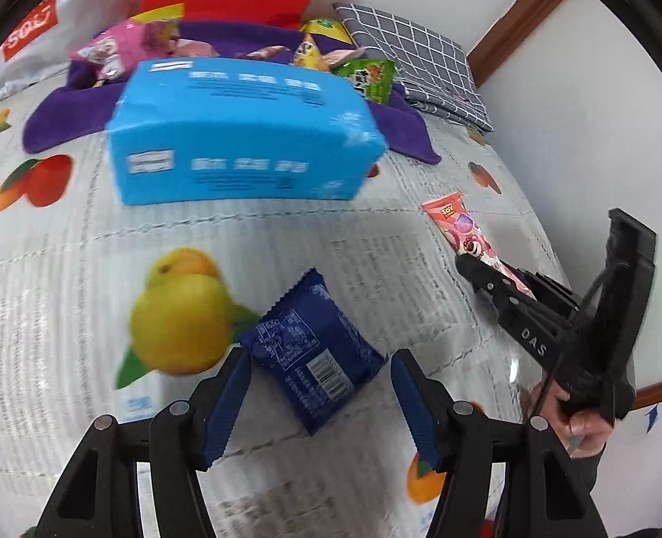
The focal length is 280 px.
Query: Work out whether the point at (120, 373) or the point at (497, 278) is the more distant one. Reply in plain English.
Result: That's the point at (497, 278).
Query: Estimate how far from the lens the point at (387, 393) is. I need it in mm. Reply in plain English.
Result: About 137 millimetres.
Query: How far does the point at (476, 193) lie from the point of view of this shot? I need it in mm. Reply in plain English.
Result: Estimated at 298 millimetres.
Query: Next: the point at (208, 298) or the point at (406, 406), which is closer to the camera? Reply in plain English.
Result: I'd say the point at (406, 406).
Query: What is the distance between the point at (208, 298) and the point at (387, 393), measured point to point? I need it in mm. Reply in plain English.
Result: 105 millimetres or so.
